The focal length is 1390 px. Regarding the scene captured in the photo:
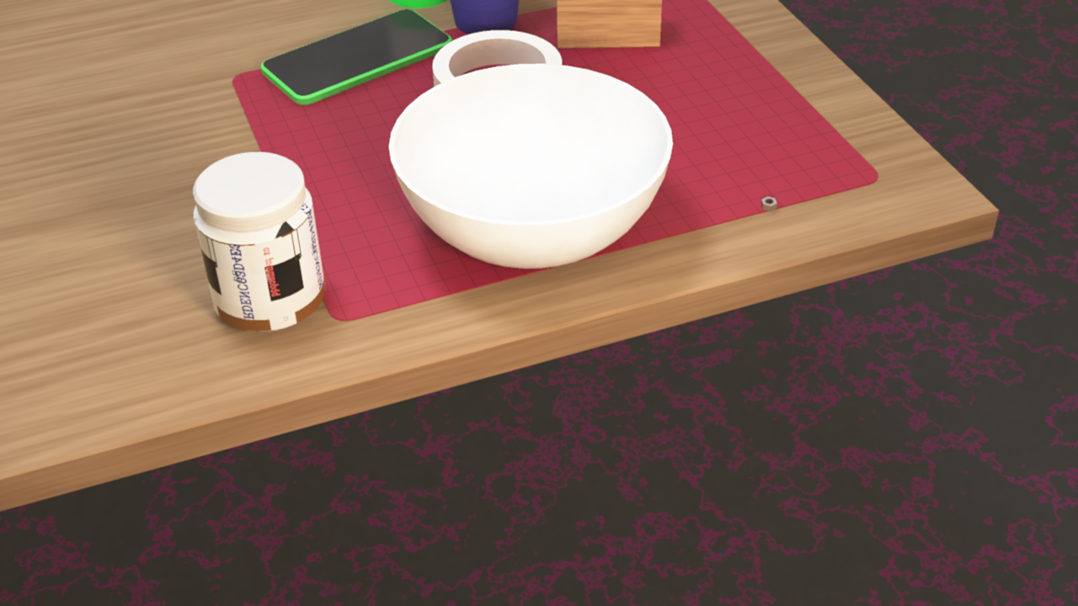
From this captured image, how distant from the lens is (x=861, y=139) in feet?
3.421

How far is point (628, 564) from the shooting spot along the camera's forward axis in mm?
1739

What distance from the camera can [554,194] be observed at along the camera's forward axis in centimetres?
98.9

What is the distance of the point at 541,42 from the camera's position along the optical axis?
1107 millimetres

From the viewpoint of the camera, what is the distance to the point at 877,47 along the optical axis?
2.660 metres

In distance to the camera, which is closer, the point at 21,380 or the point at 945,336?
the point at 21,380

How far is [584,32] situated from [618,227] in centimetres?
30.7

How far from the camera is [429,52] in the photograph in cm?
113.5

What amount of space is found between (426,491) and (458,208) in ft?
3.037

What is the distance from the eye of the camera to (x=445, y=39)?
3.752 ft

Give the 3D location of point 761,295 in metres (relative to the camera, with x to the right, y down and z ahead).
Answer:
(0.151, -0.005, 0.942)

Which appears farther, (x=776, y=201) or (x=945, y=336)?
(x=945, y=336)

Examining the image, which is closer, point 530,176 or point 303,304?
point 303,304

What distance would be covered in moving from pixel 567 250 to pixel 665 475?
3.348 ft

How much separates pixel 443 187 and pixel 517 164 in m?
0.063

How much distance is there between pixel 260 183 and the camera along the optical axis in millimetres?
848

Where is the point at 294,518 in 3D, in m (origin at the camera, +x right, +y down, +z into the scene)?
(-0.317, 0.278, 1.804)
